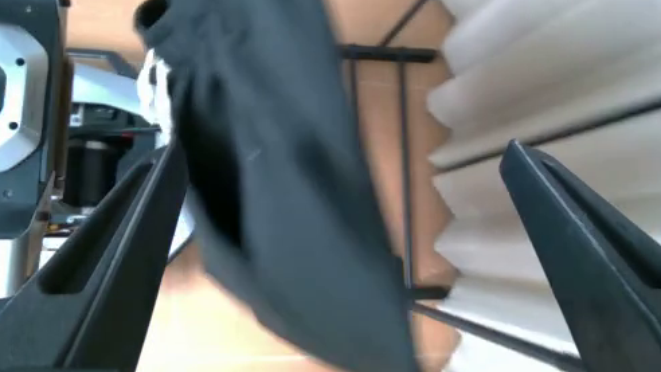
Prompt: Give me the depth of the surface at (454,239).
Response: 122.7 cm

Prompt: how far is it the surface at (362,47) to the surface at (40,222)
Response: 103.5 cm

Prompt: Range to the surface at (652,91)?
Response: 64.5 cm

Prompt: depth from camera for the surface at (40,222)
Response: 41.3 cm

